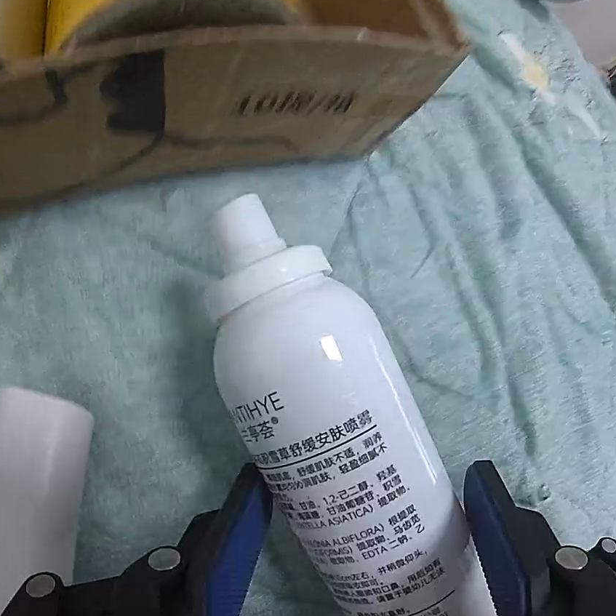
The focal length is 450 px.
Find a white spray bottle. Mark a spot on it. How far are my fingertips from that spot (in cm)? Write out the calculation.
Where the fingertips would meet: at (366, 469), depth ≈ 13.1 cm
White spray bottle: at (340, 476), depth ≈ 9.6 cm
Ahead = object depth − fingertip depth = 9.6 − 13.1 = -3.5 cm
Right of the fingertips ≈ -0.6 cm
Down from the fingertips ≈ -0.8 cm
Total distance = √(ahead² + right² + down²) = √((-3.5)² + (-0.6)² + (-0.8)²) = 3.6 cm
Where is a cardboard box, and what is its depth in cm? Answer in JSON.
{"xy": [165, 105], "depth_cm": 9.5}
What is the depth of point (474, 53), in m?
0.254
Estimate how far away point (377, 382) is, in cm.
10.0
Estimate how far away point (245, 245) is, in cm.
10.2
